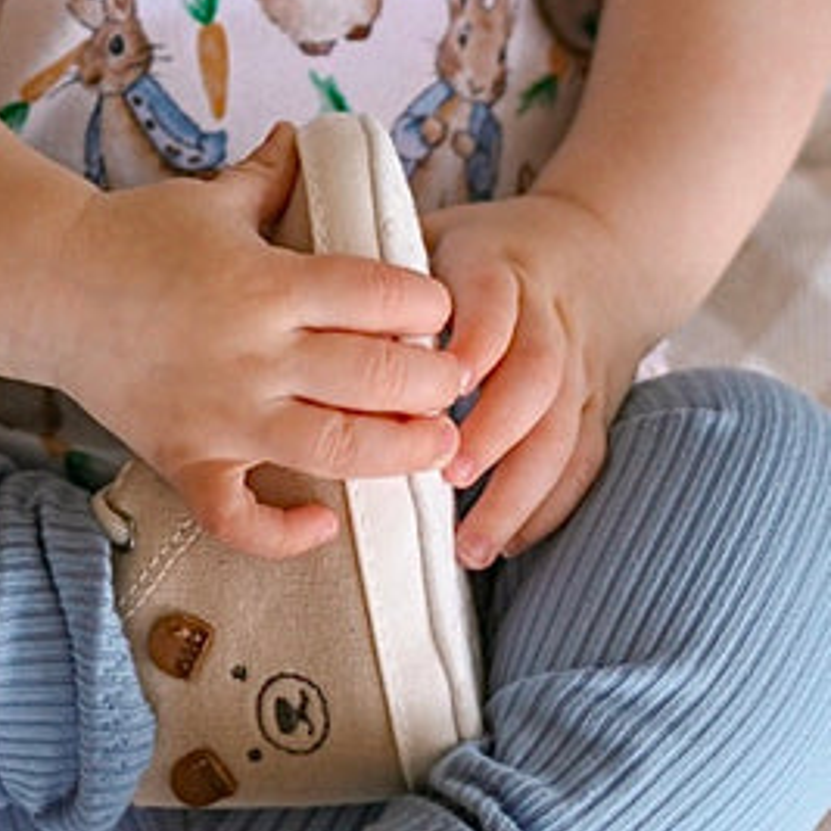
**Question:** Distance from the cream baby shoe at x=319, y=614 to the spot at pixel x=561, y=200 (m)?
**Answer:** ~0.105 meters.

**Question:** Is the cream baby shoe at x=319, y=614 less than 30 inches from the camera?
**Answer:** Yep.

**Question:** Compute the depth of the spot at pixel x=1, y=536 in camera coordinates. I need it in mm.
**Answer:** ~670 millimeters.

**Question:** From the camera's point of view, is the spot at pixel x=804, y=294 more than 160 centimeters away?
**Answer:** Nope.

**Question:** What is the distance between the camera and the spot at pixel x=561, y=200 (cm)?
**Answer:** ~71.5 centimeters.

